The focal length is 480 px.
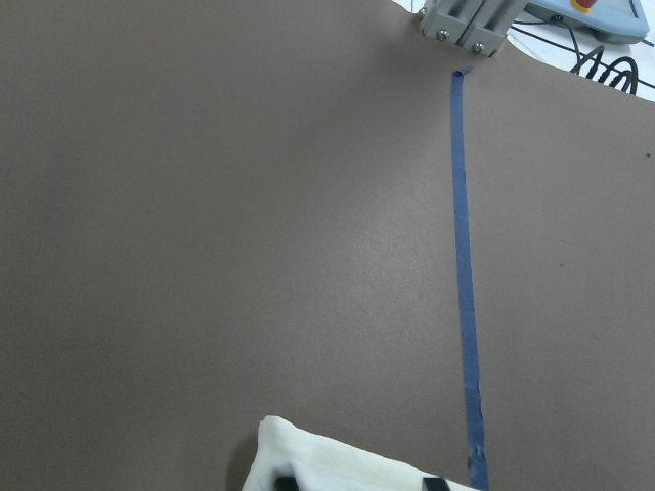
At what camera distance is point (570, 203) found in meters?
0.35

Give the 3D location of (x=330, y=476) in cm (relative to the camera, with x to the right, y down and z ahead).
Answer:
(0.1, 9.4, 19.7)

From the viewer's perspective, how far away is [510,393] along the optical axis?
0.861 feet

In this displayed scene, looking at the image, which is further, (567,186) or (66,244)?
(567,186)

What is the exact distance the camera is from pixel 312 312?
9.89 inches

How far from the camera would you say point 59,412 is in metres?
0.20

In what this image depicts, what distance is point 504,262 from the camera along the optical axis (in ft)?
1.01

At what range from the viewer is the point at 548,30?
0.65 m

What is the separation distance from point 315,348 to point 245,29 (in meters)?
0.23

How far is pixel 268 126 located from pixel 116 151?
0.303 feet

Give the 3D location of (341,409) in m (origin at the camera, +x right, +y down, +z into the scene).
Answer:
(0.006, 0.078, 0.231)

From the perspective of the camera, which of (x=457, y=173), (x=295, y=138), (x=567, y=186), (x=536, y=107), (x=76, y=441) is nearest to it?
(x=76, y=441)

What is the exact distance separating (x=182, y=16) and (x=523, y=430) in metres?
0.34

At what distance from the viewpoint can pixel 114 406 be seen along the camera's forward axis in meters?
0.20

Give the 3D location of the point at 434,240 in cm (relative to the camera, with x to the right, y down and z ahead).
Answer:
(6.7, -0.5, 29.8)

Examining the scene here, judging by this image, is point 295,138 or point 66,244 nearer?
point 66,244

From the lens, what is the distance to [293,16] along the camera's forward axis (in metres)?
0.36

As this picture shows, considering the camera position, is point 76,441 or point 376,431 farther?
point 376,431

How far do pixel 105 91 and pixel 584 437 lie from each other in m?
0.34

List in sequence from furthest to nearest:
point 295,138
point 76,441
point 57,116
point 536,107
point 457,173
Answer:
point 536,107, point 457,173, point 295,138, point 57,116, point 76,441

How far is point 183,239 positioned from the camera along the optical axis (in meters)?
0.25

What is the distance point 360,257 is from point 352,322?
1.61 inches

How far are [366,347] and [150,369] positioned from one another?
10.7cm
